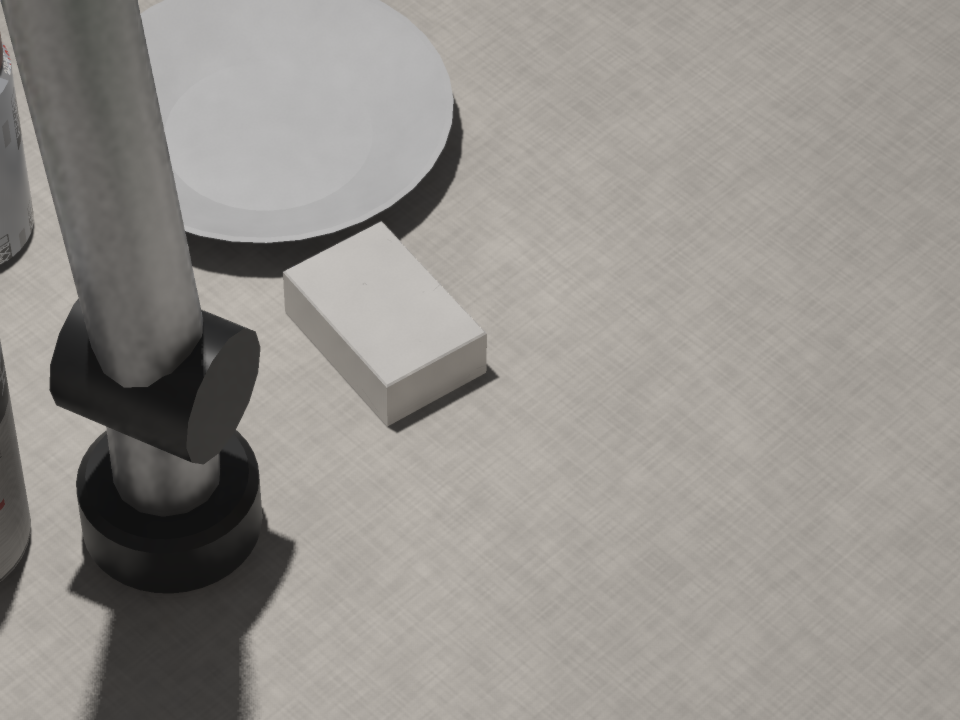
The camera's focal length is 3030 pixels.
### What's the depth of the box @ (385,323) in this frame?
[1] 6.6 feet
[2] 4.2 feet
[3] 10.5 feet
2

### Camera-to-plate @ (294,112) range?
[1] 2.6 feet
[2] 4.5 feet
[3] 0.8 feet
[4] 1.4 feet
2

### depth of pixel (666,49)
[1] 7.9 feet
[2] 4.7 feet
2

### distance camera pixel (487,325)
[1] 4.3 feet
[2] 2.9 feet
1

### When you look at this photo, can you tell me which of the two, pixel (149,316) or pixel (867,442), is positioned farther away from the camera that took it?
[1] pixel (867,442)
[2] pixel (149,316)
1

